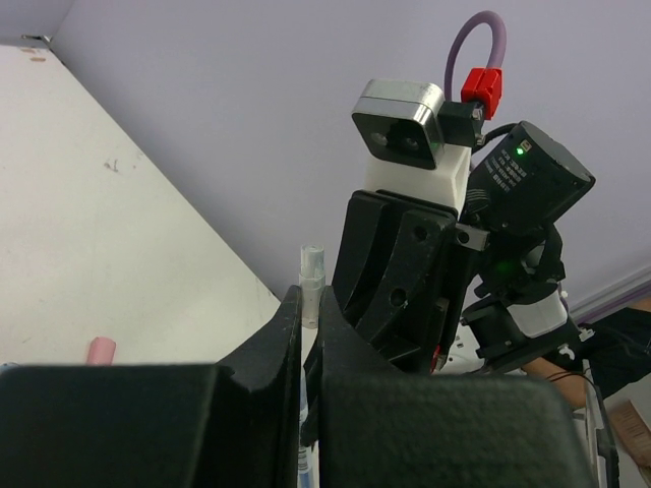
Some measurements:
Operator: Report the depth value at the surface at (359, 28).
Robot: 65.1 centimeters
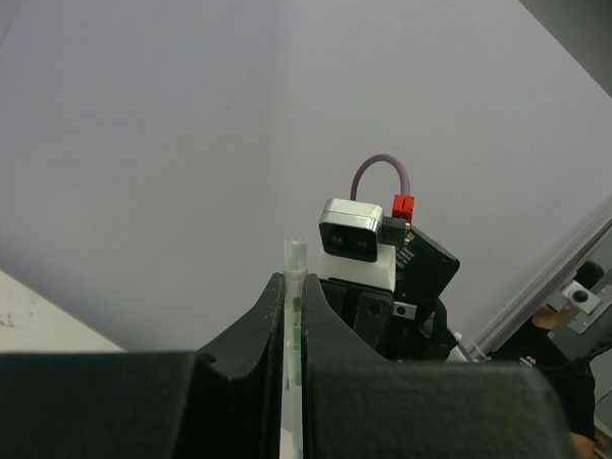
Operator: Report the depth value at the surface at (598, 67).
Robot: 202.6 centimeters
